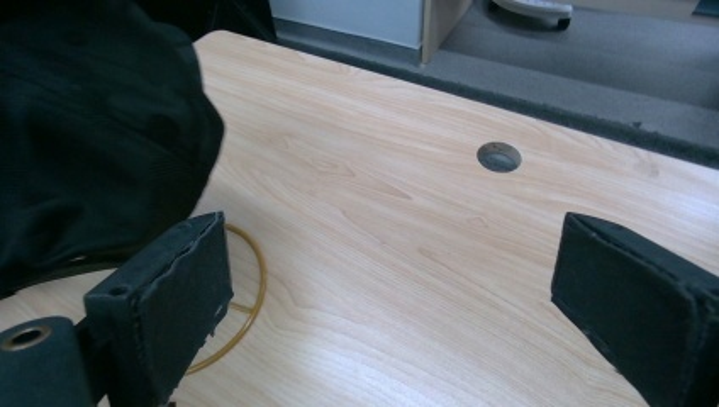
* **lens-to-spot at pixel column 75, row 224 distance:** 0.164 metres.
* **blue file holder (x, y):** No blue file holder in view.
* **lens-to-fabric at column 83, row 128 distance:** 0.161 metres.
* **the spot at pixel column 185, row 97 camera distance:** 0.203 metres.
